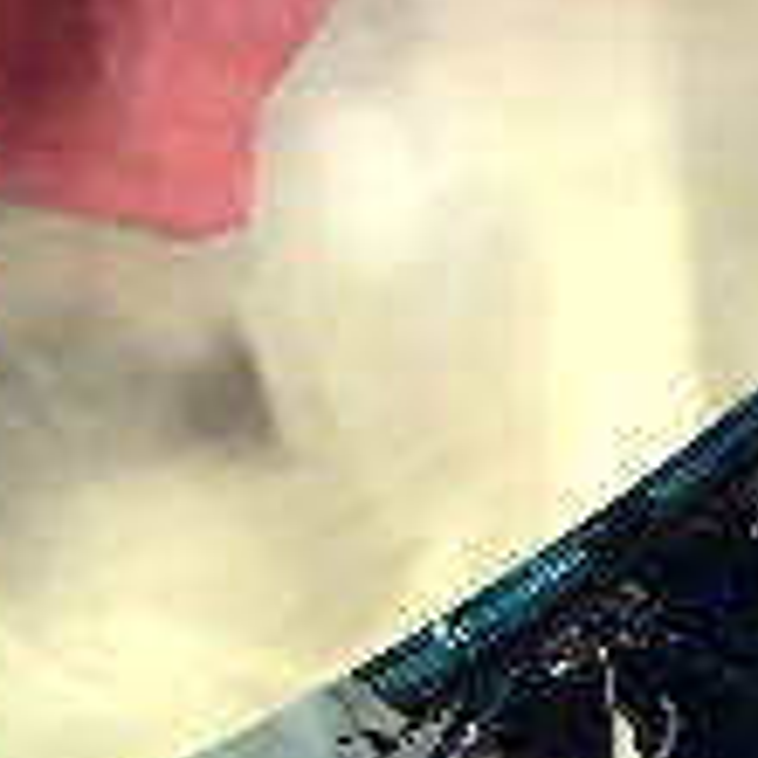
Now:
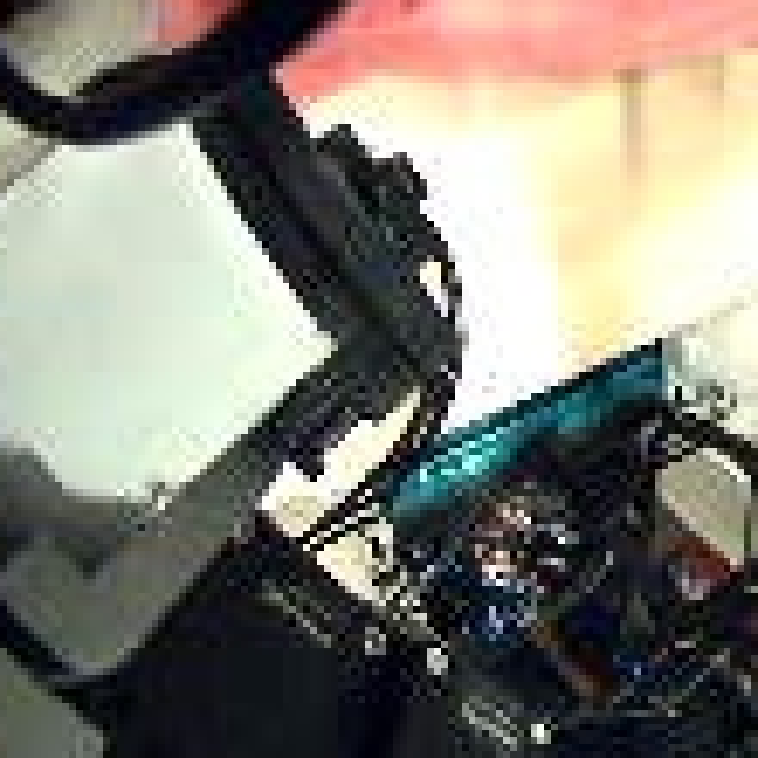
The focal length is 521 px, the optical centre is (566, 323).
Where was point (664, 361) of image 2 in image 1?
out of view
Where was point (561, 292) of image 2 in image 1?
[697, 267]
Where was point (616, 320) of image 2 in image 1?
out of view
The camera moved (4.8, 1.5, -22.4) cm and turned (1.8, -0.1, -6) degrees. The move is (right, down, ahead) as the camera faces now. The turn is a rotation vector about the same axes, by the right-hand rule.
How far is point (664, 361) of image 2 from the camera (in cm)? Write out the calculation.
Match in image 1: out of view, so can't triangulate
Depth by eye: about 56.0 cm
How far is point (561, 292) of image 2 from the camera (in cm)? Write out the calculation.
Match in image 1: (697, 267)
Lens distortion: small
Corrected for the turn = (697, 267) rotated by (-1.8, 0.1, 6) degrees = (702, 297)
Disparity in x = 702 - 561 = 141 px
Pixels from centre = 702 - 566 = 136 px
Depth = (focal length * move right - pixels from centre * move ahead) / disparity = (521 * 4.8 - 136 * (-22.4)) / 141 = (2500.8 - (-3046.4)) / 141 = 5547.2 / 141 = 39.3 cm
